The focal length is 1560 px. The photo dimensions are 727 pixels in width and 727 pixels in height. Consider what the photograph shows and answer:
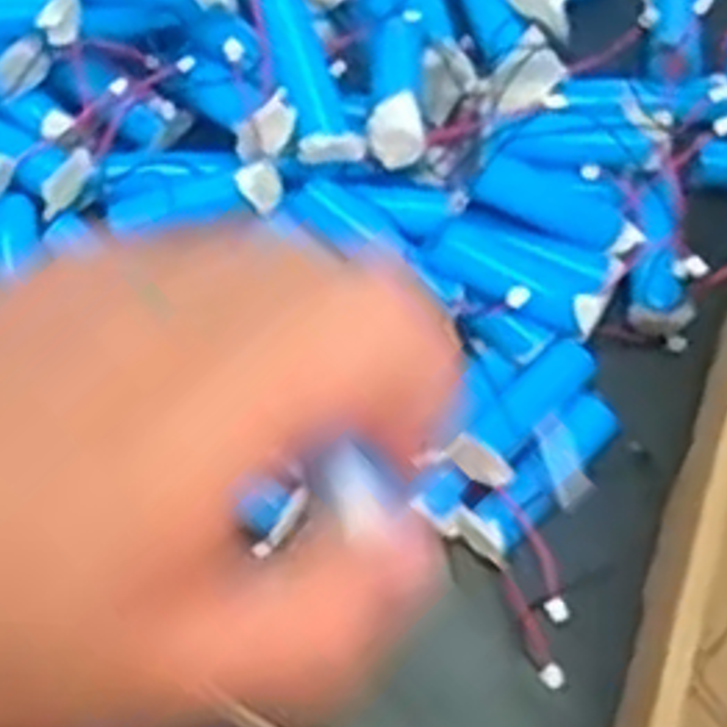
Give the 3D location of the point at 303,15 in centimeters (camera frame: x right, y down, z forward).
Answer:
(-1.6, -9.8, 43.3)

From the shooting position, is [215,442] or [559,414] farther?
[559,414]

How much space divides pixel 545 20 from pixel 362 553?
0.772ft

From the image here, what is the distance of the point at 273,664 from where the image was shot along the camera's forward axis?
269 mm

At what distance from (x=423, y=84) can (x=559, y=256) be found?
0.064m

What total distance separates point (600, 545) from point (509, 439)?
0.120ft

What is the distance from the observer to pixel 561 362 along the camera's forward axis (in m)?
0.428

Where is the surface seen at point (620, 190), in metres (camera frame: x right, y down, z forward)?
(0.072, -0.049, 0.445)

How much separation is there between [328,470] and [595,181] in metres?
0.203

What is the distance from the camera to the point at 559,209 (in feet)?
1.420

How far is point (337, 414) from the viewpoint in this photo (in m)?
0.262

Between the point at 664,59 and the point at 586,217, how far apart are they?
0.188 ft

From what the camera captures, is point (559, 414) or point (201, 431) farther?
point (559, 414)

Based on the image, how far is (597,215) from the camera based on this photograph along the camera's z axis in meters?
0.439

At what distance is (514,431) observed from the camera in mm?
417

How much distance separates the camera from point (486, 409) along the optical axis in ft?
1.366

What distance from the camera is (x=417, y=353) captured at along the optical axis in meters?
0.260

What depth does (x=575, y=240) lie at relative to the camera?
1.426 ft

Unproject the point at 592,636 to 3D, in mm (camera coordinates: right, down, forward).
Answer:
(58, 69, 413)
